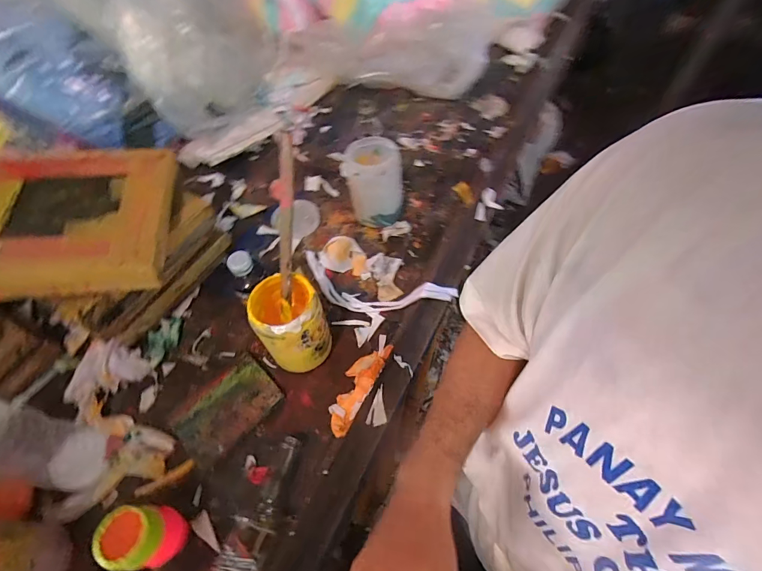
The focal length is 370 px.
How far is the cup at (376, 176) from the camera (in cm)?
68.4
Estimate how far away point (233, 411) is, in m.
0.541
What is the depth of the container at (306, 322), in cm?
54.8
